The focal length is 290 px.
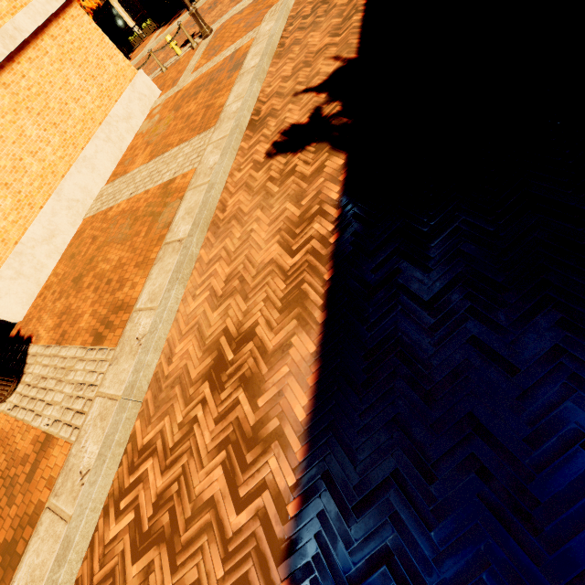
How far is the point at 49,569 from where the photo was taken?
2.98m

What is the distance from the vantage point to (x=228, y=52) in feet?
28.2

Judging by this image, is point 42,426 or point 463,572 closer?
point 463,572

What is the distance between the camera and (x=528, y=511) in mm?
1589

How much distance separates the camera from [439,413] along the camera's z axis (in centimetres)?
200

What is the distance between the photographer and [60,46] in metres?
8.50

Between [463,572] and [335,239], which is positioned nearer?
[463,572]

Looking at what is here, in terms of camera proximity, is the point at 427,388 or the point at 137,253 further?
the point at 137,253

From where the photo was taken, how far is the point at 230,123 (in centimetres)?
597

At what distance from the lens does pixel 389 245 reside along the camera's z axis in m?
2.83

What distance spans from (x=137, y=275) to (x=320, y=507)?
4.52 m

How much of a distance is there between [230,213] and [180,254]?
39.9 inches

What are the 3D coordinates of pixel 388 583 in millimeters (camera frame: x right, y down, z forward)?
(570, 1737, 1745)

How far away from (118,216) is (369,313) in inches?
272

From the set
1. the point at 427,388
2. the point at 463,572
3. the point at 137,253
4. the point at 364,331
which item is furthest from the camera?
the point at 137,253

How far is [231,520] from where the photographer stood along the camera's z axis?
2395 millimetres

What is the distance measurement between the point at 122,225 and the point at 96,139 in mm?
4599

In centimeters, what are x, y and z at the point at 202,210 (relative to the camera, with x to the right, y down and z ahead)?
(-149, -135, 484)

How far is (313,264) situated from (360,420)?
165cm

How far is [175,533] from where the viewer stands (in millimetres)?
2604

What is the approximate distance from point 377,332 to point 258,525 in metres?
1.79

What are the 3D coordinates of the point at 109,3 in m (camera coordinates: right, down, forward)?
(-14.80, -23.37, 23.62)

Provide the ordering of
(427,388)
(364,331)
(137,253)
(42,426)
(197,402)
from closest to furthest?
(427,388) < (364,331) < (197,402) < (42,426) < (137,253)
